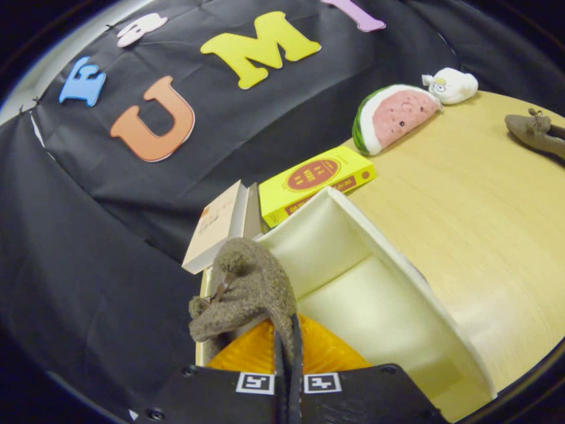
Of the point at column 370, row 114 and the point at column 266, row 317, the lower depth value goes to the point at column 266, row 317.
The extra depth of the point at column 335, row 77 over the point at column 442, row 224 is 36.7 cm.
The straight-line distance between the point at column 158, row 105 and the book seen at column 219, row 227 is 59.7 cm.
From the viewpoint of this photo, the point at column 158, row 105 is 60.4 cm away.
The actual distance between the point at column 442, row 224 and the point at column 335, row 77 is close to 70.2 cm.
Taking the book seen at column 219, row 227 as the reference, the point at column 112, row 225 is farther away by 22.0 cm.
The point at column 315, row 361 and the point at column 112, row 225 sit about 99.1 cm from each other.
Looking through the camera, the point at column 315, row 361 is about 7.8 cm away.
